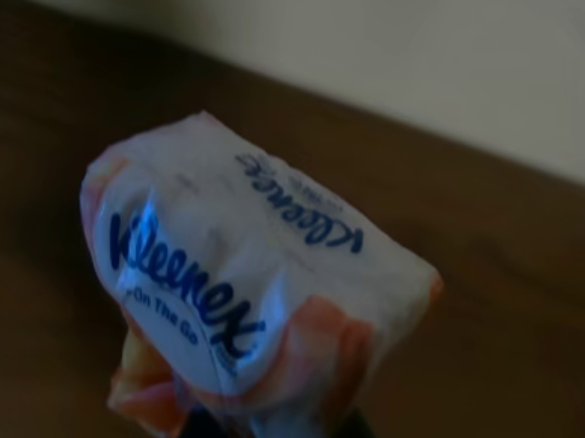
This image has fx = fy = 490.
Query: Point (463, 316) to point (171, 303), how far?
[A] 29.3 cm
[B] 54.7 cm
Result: [A]
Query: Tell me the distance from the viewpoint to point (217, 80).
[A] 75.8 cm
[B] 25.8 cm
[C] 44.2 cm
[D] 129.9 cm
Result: [B]
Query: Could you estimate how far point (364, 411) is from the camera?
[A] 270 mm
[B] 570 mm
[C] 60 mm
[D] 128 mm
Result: [A]
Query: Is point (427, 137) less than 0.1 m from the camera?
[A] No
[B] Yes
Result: [A]
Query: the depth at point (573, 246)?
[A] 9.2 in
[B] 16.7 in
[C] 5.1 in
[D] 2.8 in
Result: [B]
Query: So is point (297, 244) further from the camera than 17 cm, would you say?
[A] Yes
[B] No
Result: [B]
